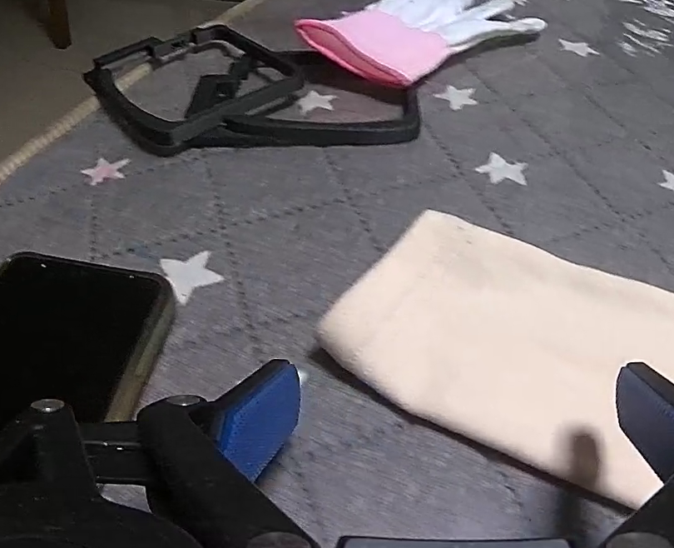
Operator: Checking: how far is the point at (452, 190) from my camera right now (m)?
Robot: roughly 0.264 meters
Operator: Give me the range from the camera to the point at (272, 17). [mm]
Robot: roughly 408 millimeters
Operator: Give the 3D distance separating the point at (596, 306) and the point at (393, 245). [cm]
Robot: roughly 8.1 centimeters
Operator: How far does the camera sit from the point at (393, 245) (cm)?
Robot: roughly 24.1 centimeters
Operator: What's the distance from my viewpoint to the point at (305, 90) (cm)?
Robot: roughly 33.0 centimeters
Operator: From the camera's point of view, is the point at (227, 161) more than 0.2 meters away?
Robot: yes
